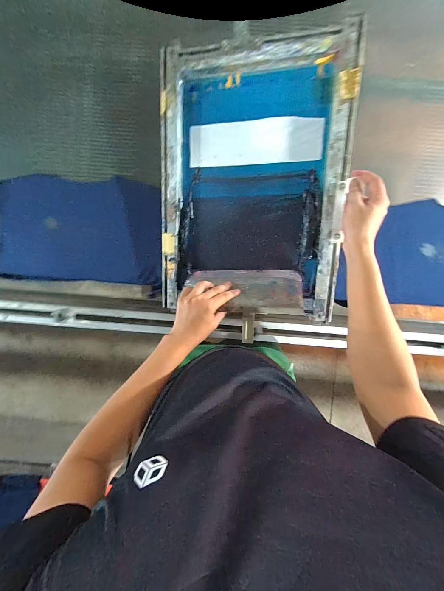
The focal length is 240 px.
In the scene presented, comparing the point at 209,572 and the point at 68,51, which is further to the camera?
the point at 68,51

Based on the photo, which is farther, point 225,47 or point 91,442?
point 225,47

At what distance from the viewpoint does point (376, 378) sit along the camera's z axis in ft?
1.17

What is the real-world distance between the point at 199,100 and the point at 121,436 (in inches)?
27.02

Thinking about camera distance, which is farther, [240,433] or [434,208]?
[434,208]

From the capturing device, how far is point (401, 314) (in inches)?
57.14

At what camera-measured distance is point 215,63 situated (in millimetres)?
502

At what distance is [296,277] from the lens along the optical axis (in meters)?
0.52

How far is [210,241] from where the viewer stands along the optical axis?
0.59m

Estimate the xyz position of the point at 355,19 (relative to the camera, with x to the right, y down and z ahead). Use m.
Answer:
(0.248, -0.511, 0.445)

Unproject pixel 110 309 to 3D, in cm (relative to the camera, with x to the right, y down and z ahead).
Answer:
(-30.8, 3.9, 66.5)

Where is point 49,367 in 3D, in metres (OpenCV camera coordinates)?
(-1.163, 0.486, 1.619)

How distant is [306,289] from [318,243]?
0.343 feet

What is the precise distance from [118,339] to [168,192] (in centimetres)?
121.2

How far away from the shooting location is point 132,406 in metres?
0.39

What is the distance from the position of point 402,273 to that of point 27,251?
104.9cm

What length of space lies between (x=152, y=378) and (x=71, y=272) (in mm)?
520

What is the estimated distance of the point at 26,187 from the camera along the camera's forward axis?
2.125 feet

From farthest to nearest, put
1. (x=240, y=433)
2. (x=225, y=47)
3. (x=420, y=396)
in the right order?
(x=225, y=47) > (x=420, y=396) > (x=240, y=433)

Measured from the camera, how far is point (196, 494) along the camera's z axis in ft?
0.64

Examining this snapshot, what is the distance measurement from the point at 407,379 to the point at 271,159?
19.32 inches

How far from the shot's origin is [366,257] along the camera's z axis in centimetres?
40.0

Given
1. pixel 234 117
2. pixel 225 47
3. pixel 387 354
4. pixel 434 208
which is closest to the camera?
pixel 387 354
